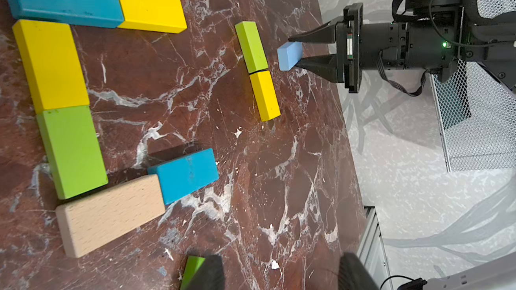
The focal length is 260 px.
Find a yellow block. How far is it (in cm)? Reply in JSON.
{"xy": [153, 11], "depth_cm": 22.3}
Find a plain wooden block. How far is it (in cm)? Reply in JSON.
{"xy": [106, 214], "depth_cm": 16.8}
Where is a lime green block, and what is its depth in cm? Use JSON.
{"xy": [193, 260], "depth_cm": 22.3}
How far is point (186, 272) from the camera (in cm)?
22.0
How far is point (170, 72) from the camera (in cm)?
24.5
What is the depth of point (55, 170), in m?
0.154
